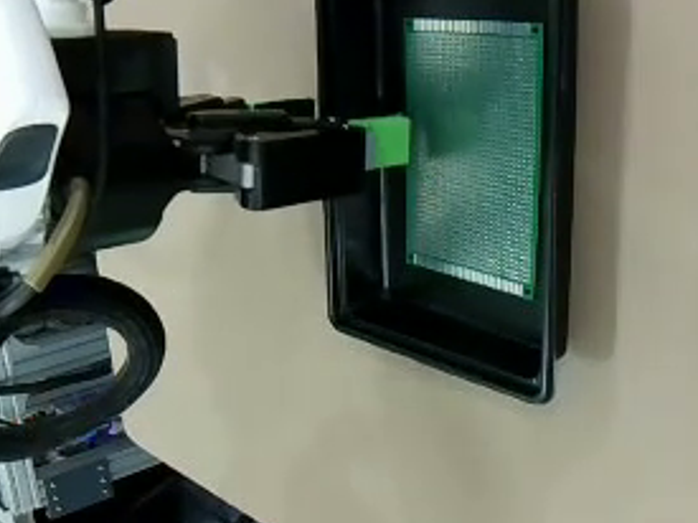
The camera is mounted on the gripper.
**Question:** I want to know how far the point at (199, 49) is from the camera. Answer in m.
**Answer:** The point at (199, 49) sits 0.556 meters from the camera.

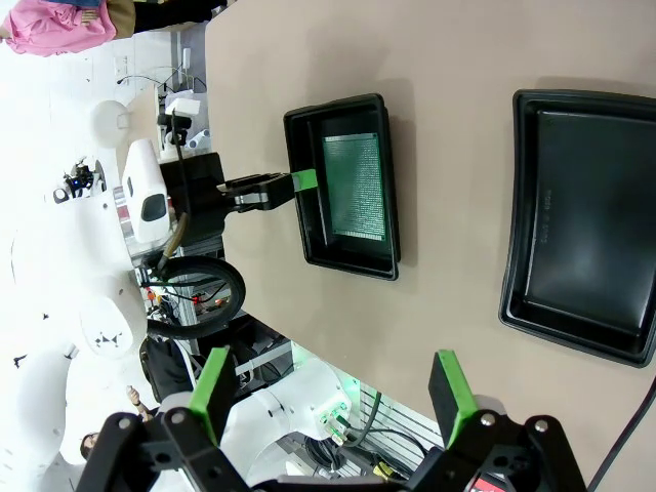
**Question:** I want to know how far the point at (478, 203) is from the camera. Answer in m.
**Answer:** The point at (478, 203) sits 0.310 meters from the camera.

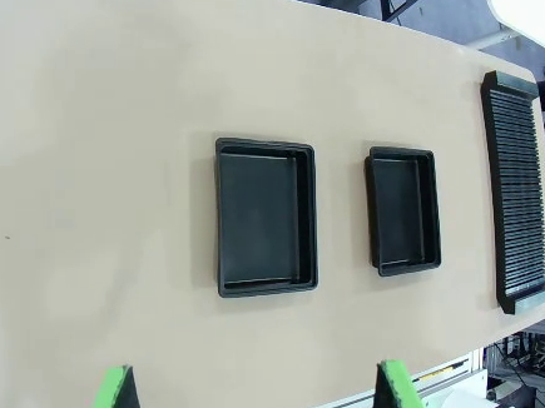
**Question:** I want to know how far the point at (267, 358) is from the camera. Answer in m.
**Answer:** The point at (267, 358) sits 0.574 meters from the camera.

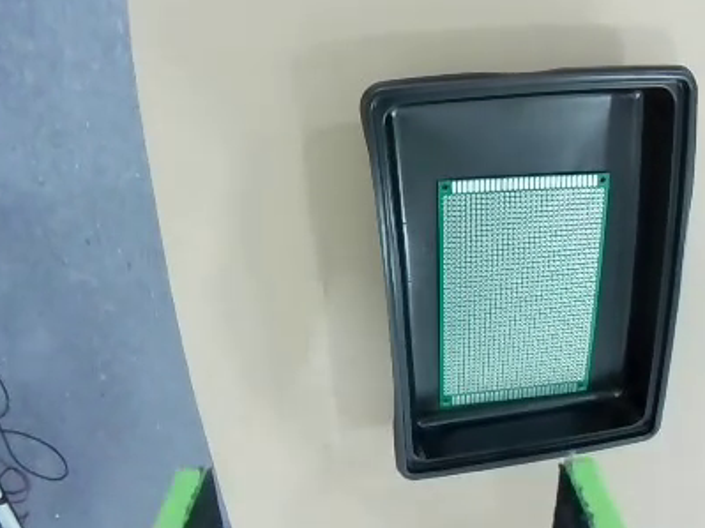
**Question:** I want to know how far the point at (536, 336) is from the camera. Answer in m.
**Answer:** The point at (536, 336) sits 0.306 meters from the camera.

